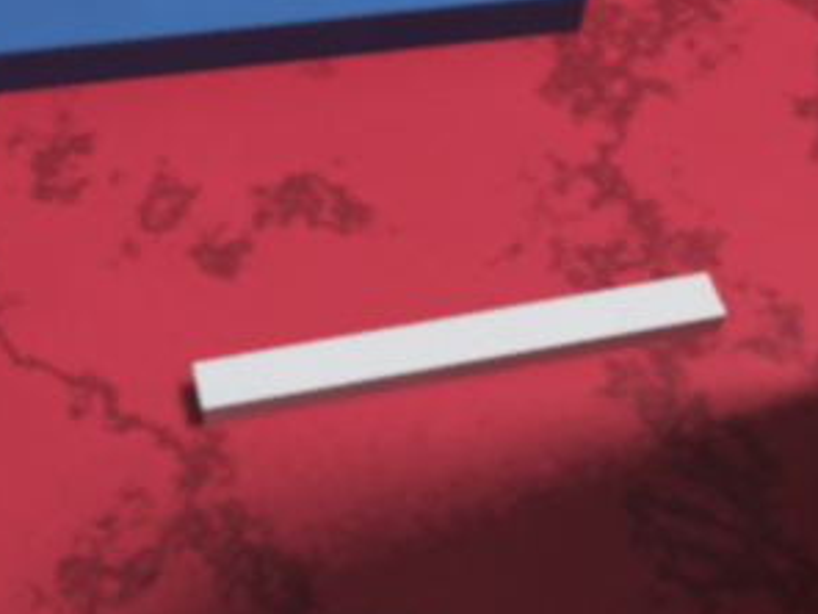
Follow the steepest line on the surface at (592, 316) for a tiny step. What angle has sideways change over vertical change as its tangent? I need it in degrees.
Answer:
90
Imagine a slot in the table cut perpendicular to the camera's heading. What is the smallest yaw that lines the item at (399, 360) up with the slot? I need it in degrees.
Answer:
15
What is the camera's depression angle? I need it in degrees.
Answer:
52
